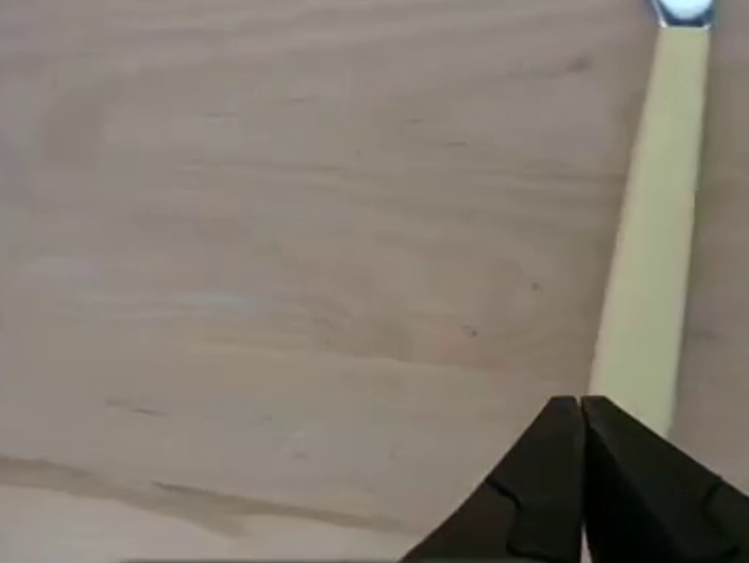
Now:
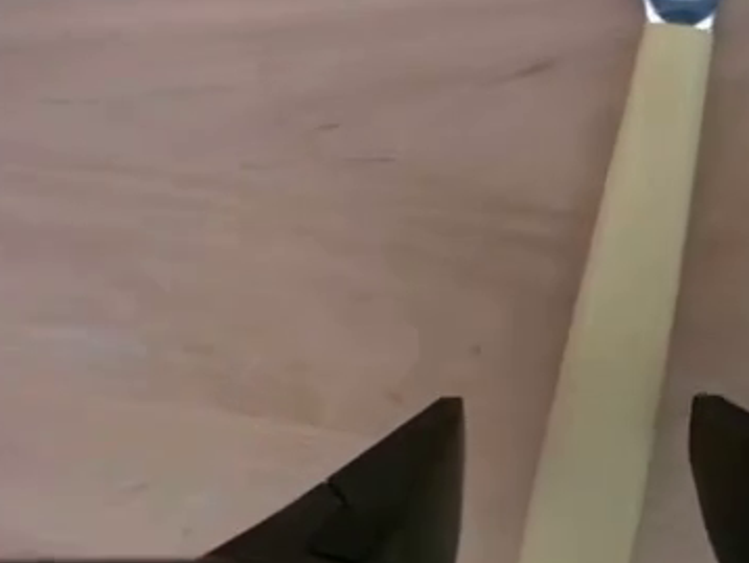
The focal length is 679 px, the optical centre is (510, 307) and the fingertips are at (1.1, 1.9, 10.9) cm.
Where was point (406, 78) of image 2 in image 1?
[474, 80]
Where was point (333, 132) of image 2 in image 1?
[419, 125]
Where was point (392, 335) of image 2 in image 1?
[468, 281]
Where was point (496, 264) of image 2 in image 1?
[547, 219]
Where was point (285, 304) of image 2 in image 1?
[382, 262]
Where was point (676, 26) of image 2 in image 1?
[682, 29]
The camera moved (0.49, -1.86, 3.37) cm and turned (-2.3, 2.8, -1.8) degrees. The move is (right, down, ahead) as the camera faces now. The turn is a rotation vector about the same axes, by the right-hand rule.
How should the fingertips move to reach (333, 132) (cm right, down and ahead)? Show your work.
Same point in image 1: (419, 125)
Lens distortion: small
Without the rotation = (419, 125) rotated by (2.3, -2.8, 1.8) degrees = (390, 91)
Disparity in x = 390 - 333 = 57 px
Pixels from centre = 390 - 510 = -120 px
Depth = (focal length * move right - pixels from centre * move ahead) / disparity = (679 * 0.49 - (-120) * 3.37) / 57 = (332.71 - (-404.4)) / 57 = 737.11 / 57 = 12.9 cm
Right of the camera = (x - centre x) * depth / focal length = (333 - 510) * 12.9 / 679 = -3.4 cm
Down from the camera = (y - centre y) * depth / focal length = (132 - 307) * 12.9 / 679 = -3.3 cm
Offset = (right, down, depth) - fingertips = (-3.4, -3.3, 12.9) - (1.1, 1.9, 10.9) = (-4.5, -5.2, 2.0) cm
Between the fingers? no
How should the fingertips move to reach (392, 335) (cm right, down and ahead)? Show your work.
Same point in image 1: (468, 281)
Lens distortion: small
Without the rotation = (468, 281) rotated by (2.3, -2.8, 1.8) degrees = (436, 252)
Disparity in y = 252 - 335 = -83 px
Pixels from centre = 252 - 307 = -55 px
Depth = (focal length * move down - pixels from centre * move ahead) / disparity = (679 * (-1.86) - (-55) * 3.37) / (-83) = (-1262.94 - (-185.35)) / (-83) = -1077.59 / (-83) = 13.0 cm
Right of the camera = (x - centre x) * depth / focal length = (392 - 510) * 13.0 / 679 = -2.3 cm
Down from the camera = (y - centre y) * depth / focal length = (335 - 307) * 13.0 / 679 = 0.5 cm
Offset = (right, down, depth) - fingertips = (-2.3, 0.5, 13.0) - (1.1, 1.9, 10.9) = (-3.4, -1.4, 2.1) cm
Between the fingers? no
